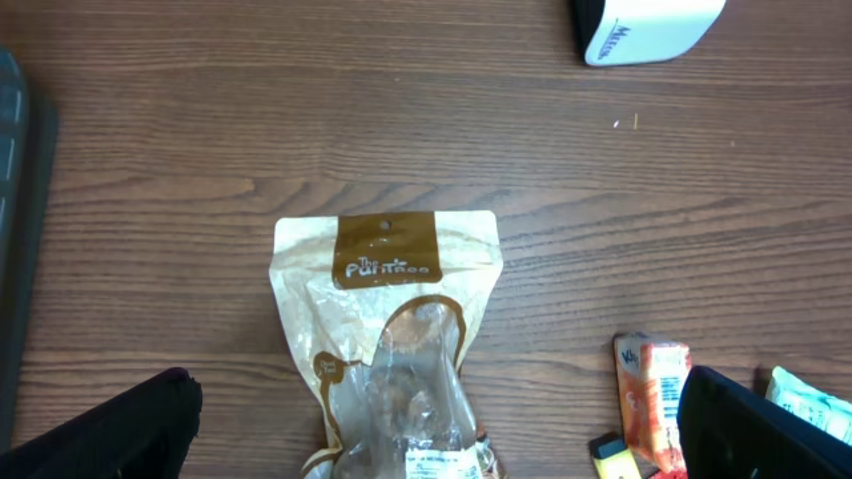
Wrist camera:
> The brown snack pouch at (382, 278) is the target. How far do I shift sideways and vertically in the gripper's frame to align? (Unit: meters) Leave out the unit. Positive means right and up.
(-0.027, -0.070)
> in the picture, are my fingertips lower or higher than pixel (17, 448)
higher
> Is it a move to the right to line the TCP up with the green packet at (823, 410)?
yes
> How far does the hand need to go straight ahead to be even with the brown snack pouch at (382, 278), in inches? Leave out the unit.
6.4
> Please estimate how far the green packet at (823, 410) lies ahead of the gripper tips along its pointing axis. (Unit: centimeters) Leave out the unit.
13.6
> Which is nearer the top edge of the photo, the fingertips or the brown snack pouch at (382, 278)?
the brown snack pouch at (382, 278)
